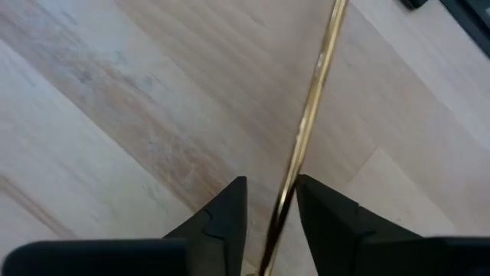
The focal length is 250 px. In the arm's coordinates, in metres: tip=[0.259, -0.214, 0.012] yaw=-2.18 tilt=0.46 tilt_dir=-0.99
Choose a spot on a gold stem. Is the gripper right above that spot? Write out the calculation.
Gold stem: pixel (285, 198)
Spot straight below the gripper: (259, 180)
Gap right in the image: about 0.013 m
Gap up in the image: about -0.009 m
Image right, in the arm's axes = (cos(yaw), sin(yaw)) = (cos(-2.18), sin(-2.18)) = (-0.572, -0.820)
Image up, in the arm's axes = (-sin(yaw), cos(yaw)) = (0.820, -0.572)
Move = gap right * image right + gap up * image up = 0.013 * (-0.572, -0.820) + (-0.009) * (0.820, -0.572) = (-0.015, -0.006) m
Goal = tip + move = (0.259, -0.214) + (-0.015, -0.006) = (0.244, -0.220) m
Length of the move = sqrt((-0.015)^2 + (-0.006)^2) = 0.016 m
Lined up (within 0.02 m)? 0.016 < 0.02, so yes
